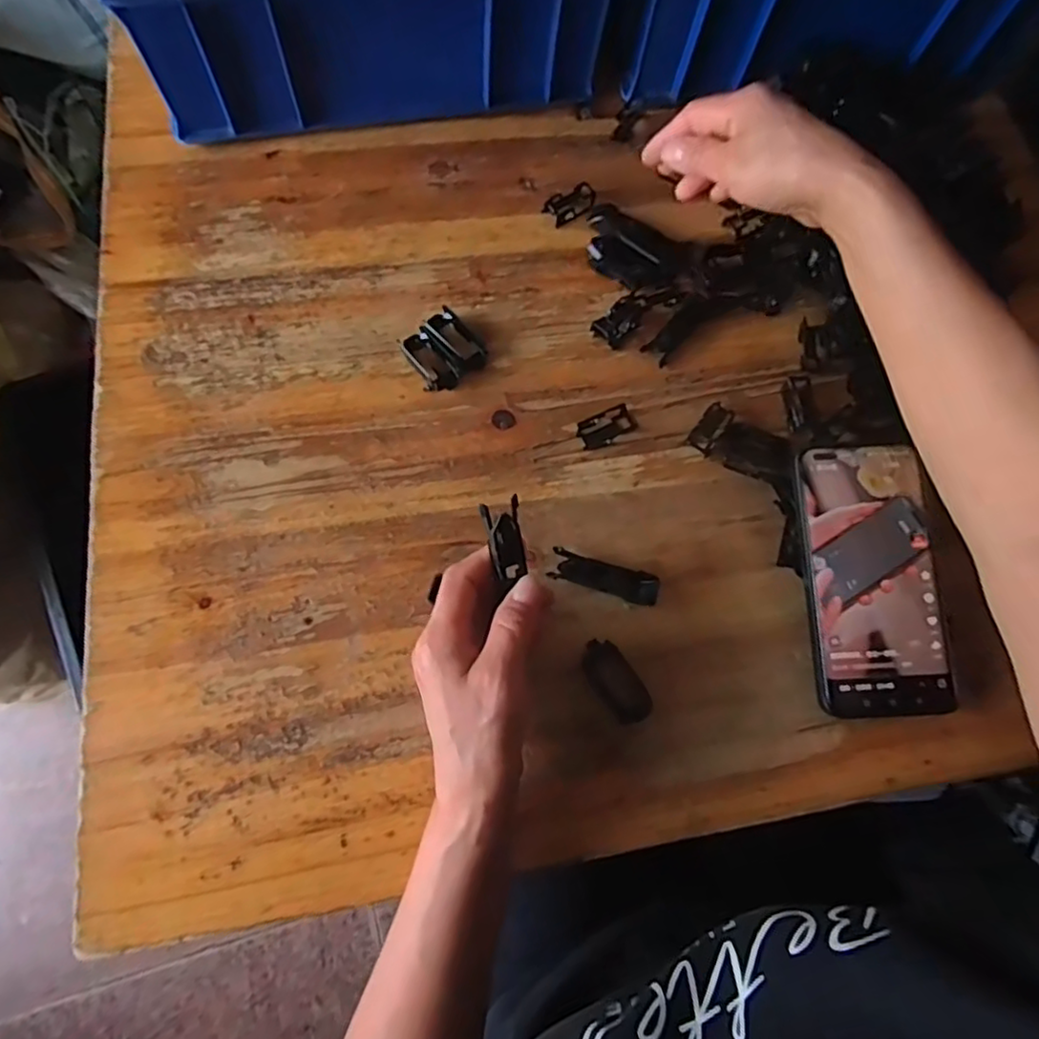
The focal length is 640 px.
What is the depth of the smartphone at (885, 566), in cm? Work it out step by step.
Edges: (856, 447), (889, 717)
Real size parallel to the image plane ≈ 16.5 cm
Apparent size = √((889 - 856)² + (717 - 447)²) = 272 px
Depth = focal length × real size / apparent size = 640 × 16.5 / 272 = 38.8 cm
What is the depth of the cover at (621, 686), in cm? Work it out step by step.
Edges: (587, 642), (644, 719)
Real size parallel to the image plane ≈ 5.6 cm
Apparent size = √((644 - 587)² + (719 - 642)²) = 96 px
Depth = focal length × real size / apparent size = 640 × 5.6 / 96 = 37.3 cm
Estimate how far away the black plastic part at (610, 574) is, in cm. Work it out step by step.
Edges: (557, 565), (659, 594)
Real size parallel to the image plane ≈ 6.5 cm
Apparent size = √((659 - 557)² + (594 - 565)²) = 106 px
Depth = focal length × real size / apparent size = 640 × 6.5 / 106 = 39.2 cm
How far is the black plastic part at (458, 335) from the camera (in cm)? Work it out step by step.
Edges: (433, 315), (480, 369)
Real size parallel to the image plane ≈ 4.9 cm
Apparent size = √((480 - 433)² + (369 - 315)²) = 72 px
Depth = focal length × real size / apparent size = 640 × 4.9 / 72 = 43.6 cm
